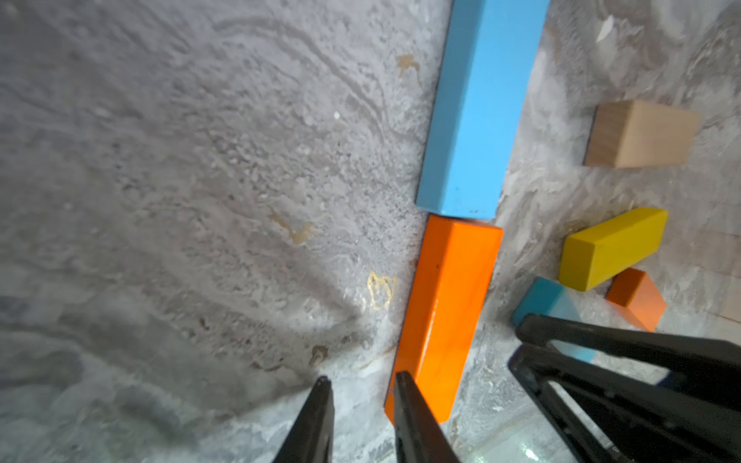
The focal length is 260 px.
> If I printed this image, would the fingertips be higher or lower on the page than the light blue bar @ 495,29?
In the image, the fingertips appear lower than the light blue bar @ 495,29.
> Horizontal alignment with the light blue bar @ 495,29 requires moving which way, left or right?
Relative to the gripper, the light blue bar @ 495,29 is on the right.
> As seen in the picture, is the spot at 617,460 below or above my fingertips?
In the picture, the spot at 617,460 is below the fingertips.
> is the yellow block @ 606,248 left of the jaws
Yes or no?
No.
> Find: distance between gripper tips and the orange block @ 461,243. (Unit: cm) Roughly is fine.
The orange block @ 461,243 is located 6 cm from the end effector's fingertips.
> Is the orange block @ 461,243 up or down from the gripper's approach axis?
In the gripper's own frame, pointing straight at the orange block @ 461,243 requires the gripper to move up.
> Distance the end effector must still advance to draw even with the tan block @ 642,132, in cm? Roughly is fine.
The remaining forward travel before the fingers are even with the tan block @ 642,132 is 7 cm.
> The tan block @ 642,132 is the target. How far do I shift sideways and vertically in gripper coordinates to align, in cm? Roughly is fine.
In the gripper's frame, pointing the fingers straight at the tan block @ 642,132 calls for a shift of 14 cm right and 7 cm up.
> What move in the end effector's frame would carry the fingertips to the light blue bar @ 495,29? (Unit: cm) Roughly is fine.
The fingertips will meet the light blue bar @ 495,29 after a gripper-frame move of 4 cm right, 10 cm up and 3 cm forward.
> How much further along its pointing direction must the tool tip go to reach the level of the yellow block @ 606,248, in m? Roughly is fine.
The approach depth from the fingertips to the yellow block @ 606,248 is about 0.07 m.
